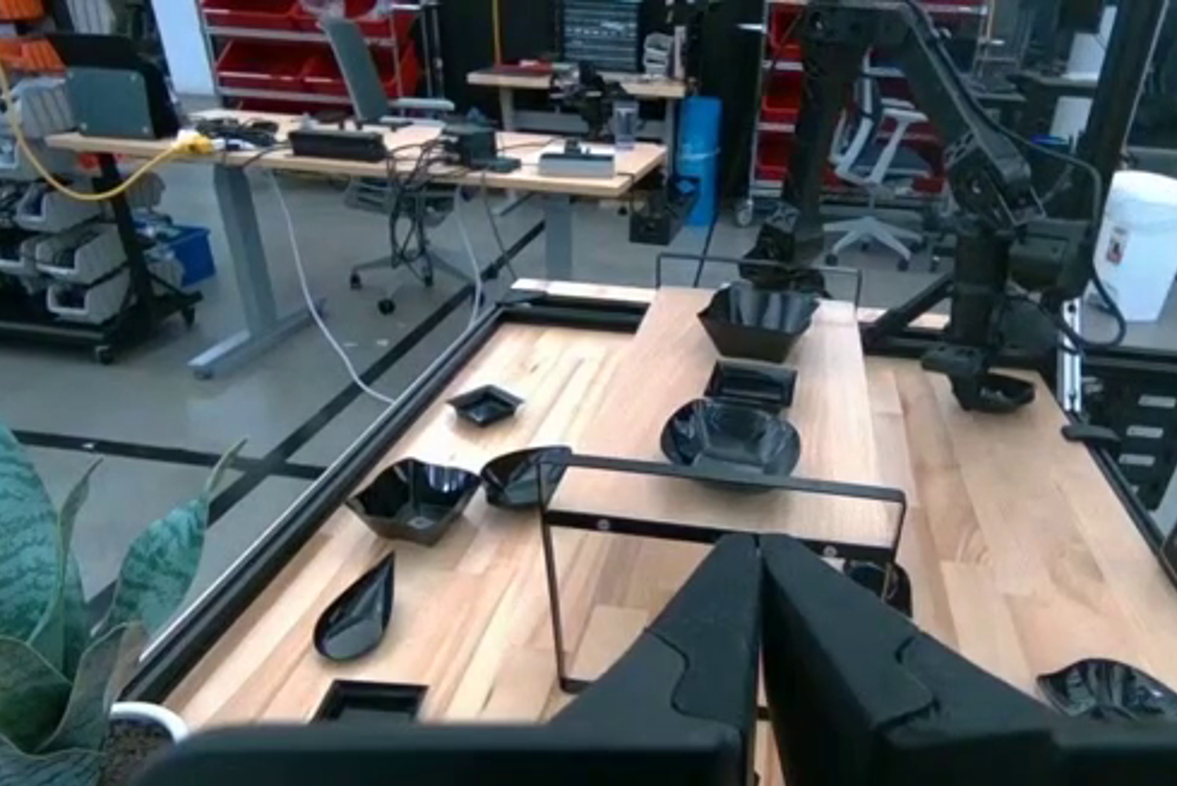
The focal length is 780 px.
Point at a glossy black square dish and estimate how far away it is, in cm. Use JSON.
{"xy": [414, 496], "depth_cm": 66.1}
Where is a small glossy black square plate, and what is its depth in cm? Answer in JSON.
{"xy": [484, 407], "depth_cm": 83.9}
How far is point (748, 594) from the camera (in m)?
0.084
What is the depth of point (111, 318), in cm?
269.4
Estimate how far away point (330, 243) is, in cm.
384.3
